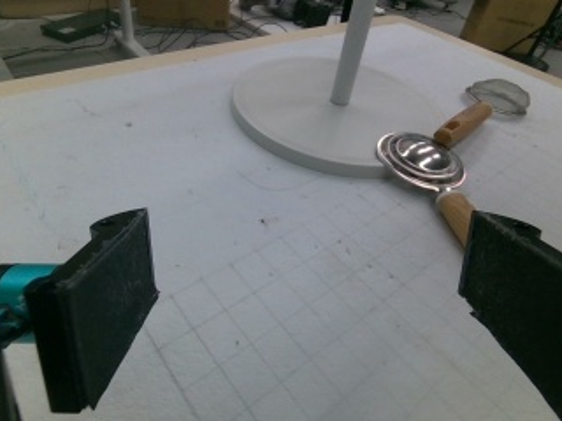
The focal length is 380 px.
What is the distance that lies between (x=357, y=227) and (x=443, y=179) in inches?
3.37

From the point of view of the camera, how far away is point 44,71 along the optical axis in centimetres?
157.4

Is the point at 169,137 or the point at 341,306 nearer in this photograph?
the point at 341,306

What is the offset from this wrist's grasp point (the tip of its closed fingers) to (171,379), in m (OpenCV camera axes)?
(-0.057, 0.071, 0.061)

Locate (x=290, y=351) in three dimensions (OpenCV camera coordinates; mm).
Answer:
(5, 72, 193)

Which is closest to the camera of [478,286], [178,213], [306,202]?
[478,286]

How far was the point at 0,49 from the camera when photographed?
1.658 m

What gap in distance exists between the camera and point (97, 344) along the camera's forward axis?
2.67 inches

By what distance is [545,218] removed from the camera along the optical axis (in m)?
0.302

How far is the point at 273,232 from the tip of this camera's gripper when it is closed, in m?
0.138

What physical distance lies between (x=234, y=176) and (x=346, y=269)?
110mm

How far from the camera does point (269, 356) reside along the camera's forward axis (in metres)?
0.190

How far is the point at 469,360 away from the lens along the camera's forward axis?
0.203 m

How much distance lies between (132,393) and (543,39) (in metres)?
3.140

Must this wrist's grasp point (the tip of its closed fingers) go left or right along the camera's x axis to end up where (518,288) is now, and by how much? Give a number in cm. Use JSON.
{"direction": "right", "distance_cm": 4.4}

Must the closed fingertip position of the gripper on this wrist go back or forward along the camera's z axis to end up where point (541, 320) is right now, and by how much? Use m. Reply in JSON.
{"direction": "back", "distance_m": 0.040}

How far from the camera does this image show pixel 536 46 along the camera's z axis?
243.2 centimetres

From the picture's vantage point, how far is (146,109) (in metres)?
0.339

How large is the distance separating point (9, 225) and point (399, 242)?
0.247 metres

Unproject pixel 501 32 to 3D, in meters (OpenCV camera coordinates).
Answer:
(1.377, -1.116, 2.411)

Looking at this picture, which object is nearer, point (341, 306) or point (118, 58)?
point (341, 306)

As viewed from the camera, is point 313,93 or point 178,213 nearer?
point 178,213

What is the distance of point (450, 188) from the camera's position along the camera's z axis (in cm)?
29.5

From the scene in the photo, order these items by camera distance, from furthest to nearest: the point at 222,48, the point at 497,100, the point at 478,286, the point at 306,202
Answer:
the point at 222,48 > the point at 497,100 > the point at 306,202 > the point at 478,286

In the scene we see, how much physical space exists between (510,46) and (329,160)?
278.4 centimetres

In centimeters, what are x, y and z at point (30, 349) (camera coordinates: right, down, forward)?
(-11.8, 6.6, 17.5)
